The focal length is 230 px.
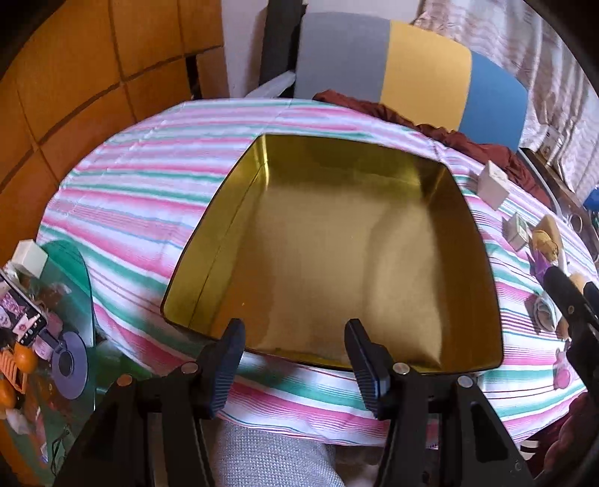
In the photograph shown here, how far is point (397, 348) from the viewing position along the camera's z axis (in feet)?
0.60

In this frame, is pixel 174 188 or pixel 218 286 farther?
pixel 174 188

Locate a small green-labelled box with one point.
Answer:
(517, 231)

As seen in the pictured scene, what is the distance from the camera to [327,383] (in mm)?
164

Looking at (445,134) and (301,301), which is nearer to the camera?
(301,301)

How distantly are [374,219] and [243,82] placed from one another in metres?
1.37

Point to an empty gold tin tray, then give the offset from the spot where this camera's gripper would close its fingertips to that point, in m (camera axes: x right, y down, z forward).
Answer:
[240,195], offset (-0.065, -0.114, 0.132)

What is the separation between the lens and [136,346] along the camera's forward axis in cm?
17.7

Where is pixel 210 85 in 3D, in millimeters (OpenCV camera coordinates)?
(-448, -936, 901)

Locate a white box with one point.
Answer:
[494,187]

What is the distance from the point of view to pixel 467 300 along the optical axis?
0.631ft

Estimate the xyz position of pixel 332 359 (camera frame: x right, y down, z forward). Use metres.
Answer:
(0.032, 0.082, 0.180)

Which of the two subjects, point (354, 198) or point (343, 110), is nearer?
point (354, 198)

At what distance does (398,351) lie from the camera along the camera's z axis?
0.18m

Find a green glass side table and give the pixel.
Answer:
(64, 300)

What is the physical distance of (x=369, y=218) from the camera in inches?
10.39

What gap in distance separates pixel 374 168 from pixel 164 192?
31.0 centimetres

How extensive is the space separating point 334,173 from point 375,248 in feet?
0.45

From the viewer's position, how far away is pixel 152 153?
36.8 centimetres

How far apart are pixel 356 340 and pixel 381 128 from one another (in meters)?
0.47

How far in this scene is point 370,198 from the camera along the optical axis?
28.2 centimetres
